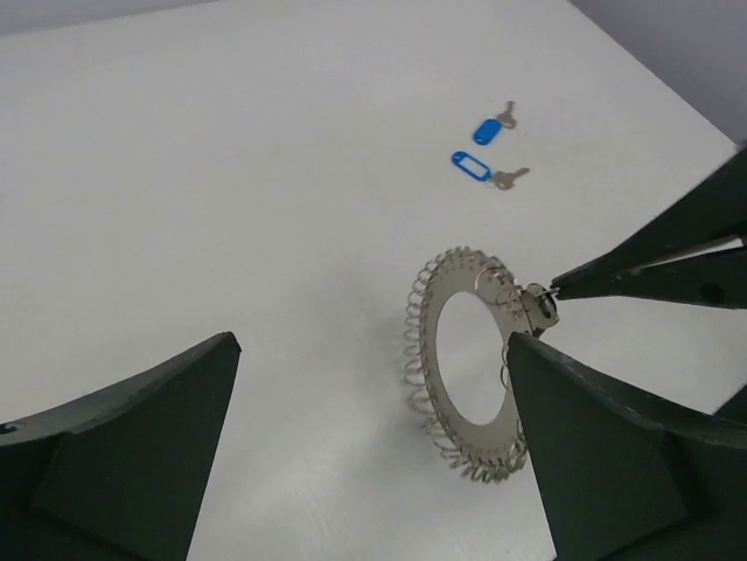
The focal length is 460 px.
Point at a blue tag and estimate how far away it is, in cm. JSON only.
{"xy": [462, 160], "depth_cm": 50.8}
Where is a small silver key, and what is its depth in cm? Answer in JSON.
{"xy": [504, 180], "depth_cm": 50.4}
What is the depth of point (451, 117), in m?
0.54
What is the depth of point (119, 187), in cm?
41.5
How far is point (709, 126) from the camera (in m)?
0.62
